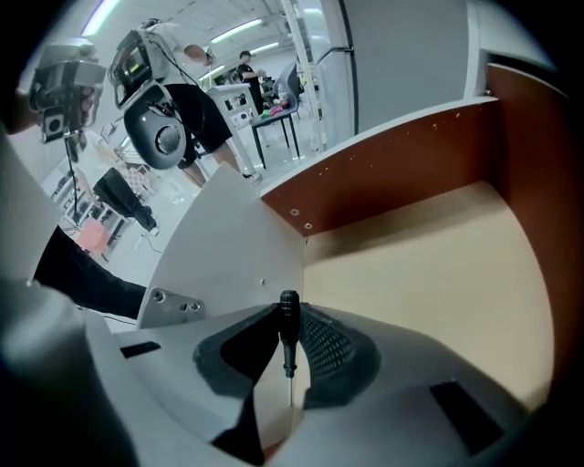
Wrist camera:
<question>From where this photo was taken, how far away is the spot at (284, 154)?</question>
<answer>~129.4 cm</answer>
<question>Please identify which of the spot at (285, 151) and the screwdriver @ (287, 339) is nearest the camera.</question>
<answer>the screwdriver @ (287, 339)</answer>
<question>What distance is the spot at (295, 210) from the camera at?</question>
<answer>~16.6 cm</answer>
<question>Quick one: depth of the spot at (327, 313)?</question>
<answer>~8.7 cm</answer>
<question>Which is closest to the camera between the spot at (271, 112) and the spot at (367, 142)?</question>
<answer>the spot at (367, 142)</answer>
